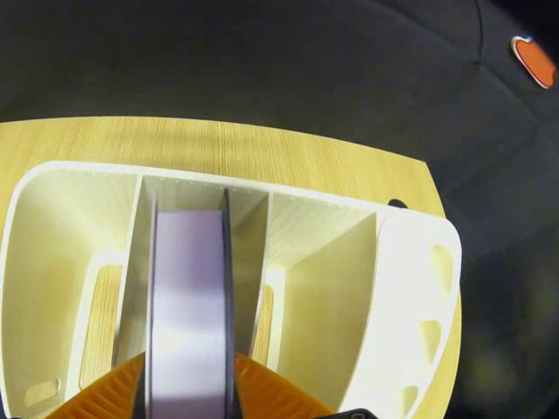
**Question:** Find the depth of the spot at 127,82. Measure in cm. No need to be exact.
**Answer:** I'd say 30 cm.

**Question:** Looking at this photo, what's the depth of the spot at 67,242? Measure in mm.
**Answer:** Its depth is about 218 mm.

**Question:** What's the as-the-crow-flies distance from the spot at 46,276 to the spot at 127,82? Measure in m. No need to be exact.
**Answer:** About 0.29 m apart.

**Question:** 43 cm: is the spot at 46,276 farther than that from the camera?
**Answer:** No

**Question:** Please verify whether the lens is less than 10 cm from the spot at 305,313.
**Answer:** No

